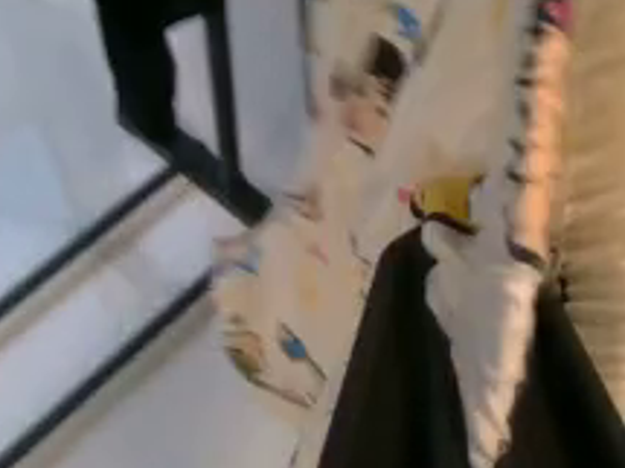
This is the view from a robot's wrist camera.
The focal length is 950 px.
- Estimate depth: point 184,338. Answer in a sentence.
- Measured from the camera, point 184,338 is 1.053 m away.
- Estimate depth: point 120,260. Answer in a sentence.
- Measured from the camera, point 120,260 is 1.107 m away.
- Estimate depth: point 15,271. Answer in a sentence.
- Measured from the camera, point 15,271 is 1.093 m away.
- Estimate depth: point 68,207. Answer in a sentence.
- Measured from the camera, point 68,207 is 1.146 m away.
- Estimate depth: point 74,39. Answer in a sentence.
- Measured from the camera, point 74,39 is 1.302 m away.
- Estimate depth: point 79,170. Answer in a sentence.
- Measured from the camera, point 79,170 is 1.178 m away.
